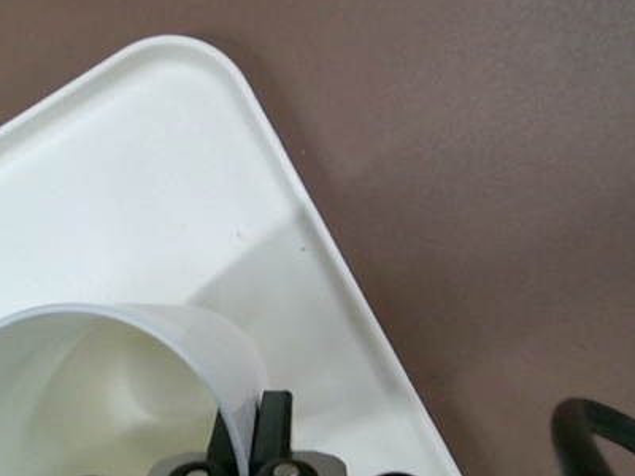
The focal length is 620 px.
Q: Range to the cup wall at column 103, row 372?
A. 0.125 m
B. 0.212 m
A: B
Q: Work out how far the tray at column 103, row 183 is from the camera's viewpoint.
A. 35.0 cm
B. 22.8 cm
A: B
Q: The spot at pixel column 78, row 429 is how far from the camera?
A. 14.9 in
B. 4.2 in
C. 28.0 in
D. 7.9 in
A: D
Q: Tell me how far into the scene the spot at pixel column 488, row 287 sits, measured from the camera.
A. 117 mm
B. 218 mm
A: B
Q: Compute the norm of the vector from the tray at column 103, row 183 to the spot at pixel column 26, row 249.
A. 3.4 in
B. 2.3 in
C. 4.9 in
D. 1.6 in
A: D
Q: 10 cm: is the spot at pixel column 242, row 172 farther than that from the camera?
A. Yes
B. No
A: A
